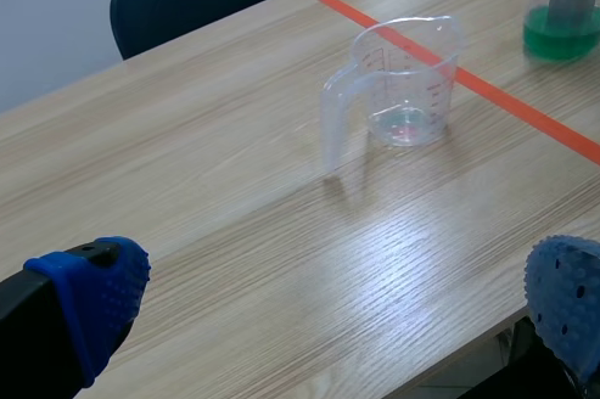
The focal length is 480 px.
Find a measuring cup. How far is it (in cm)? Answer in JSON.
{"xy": [405, 90], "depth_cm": 39.0}
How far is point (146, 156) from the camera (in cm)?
50.8
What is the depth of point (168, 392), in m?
0.328
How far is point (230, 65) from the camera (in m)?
0.600
